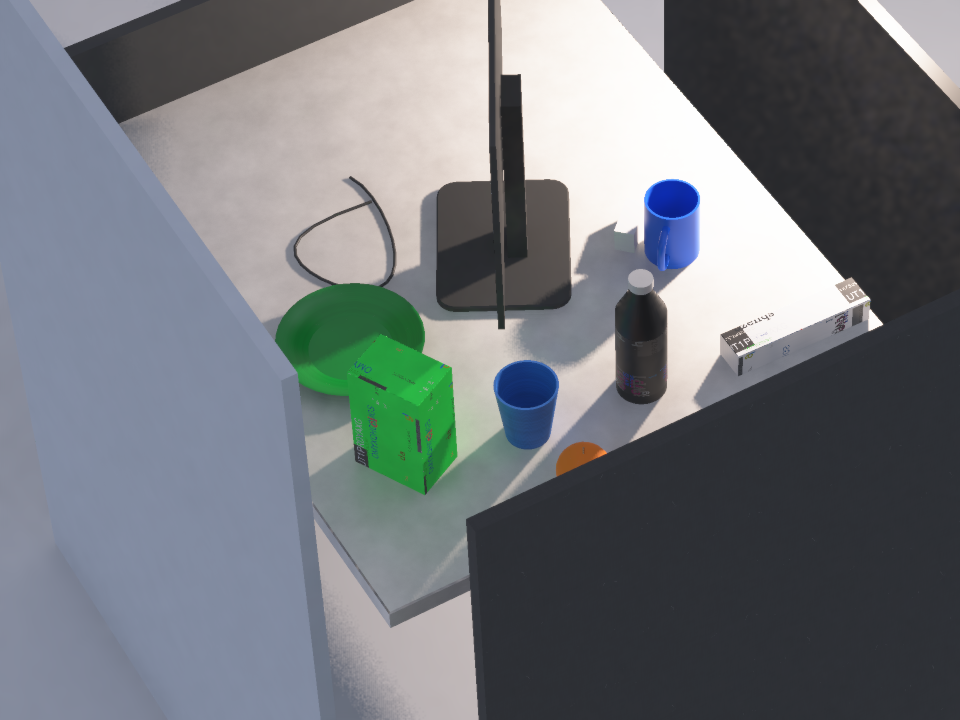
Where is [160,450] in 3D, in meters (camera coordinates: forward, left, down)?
(4.675, 0.394, 0.112)

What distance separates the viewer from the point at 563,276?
476.4 centimetres

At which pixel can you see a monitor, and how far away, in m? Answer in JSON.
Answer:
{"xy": [524, 217], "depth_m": 4.733}

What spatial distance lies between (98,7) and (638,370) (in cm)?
196.9

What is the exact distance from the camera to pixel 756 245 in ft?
15.750

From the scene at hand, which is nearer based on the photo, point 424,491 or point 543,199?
point 424,491

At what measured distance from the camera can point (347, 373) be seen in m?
4.467

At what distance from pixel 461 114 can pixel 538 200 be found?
19.6 cm

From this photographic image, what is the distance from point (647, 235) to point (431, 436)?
0.450m

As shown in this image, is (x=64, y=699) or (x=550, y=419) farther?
(x=64, y=699)

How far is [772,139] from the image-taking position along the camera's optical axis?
17.297ft

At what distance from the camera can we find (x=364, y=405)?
449.3 cm

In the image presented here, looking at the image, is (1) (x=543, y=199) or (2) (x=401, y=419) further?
(1) (x=543, y=199)

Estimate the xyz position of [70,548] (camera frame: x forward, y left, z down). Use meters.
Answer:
(5.445, 0.588, 0.271)

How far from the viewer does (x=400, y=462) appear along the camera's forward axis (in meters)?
4.533

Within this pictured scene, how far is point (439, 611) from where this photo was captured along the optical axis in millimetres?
5423

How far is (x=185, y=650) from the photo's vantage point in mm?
5021

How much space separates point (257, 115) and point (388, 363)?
2.085 ft
